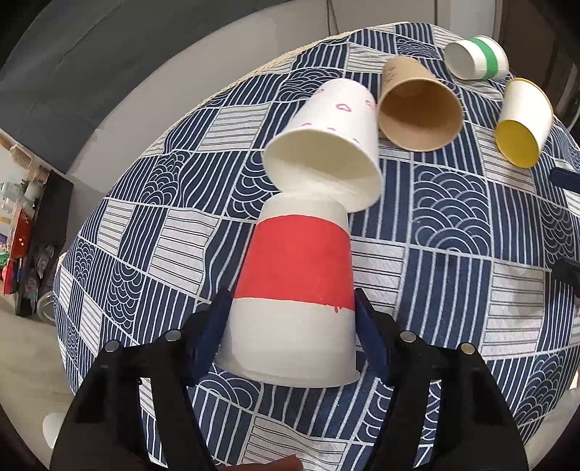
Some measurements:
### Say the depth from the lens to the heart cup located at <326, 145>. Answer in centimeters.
11 centimeters

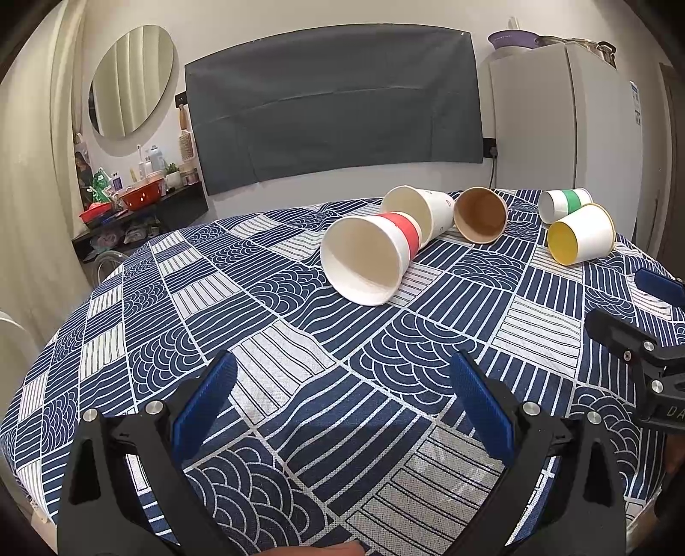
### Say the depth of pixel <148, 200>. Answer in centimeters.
67 centimeters

